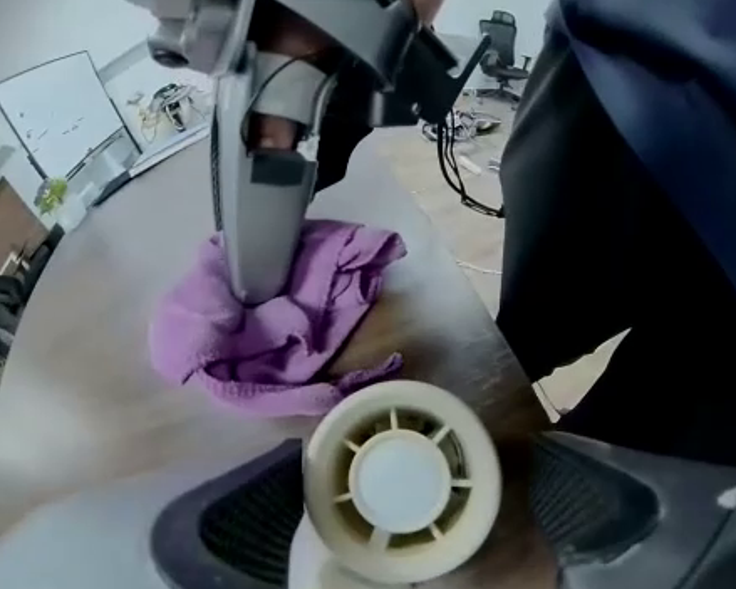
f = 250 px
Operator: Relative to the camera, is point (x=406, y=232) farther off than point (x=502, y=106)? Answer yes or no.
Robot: No
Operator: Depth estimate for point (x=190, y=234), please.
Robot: 26.0 cm
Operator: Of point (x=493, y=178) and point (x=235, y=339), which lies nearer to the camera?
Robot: Point (x=235, y=339)
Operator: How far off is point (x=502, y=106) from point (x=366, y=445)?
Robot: 321.6 cm
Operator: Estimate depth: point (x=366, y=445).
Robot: 7.6 cm
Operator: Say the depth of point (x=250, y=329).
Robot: 12.3 cm
